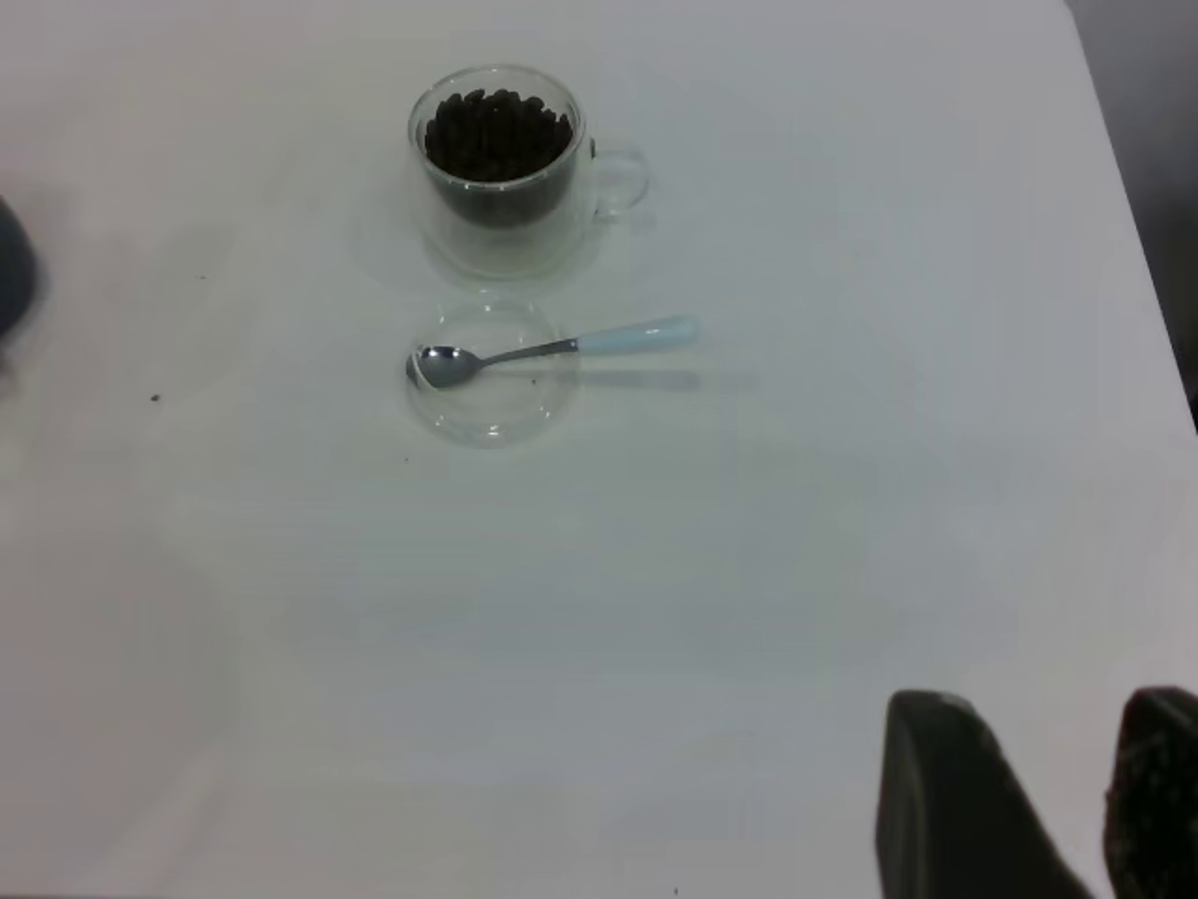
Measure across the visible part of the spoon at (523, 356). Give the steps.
Real span ≈ 14.6 cm
Opposite edges: (406, 371), (696, 335)
Span in the image = √((696 - 406)² + (371 - 335)²) = 292 px
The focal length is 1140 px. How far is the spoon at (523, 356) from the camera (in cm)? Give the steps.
Distance = focal length · real span / span in the image = 1140 · 14.6 / 292 = 57.0 cm
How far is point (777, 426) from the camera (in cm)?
54.6
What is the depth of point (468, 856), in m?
0.447
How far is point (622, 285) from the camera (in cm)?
59.3
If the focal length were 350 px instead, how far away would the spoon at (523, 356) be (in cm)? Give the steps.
Distance = focal length · real span / span in the image = 350 · 14.6 / 292 = 17.5 cm
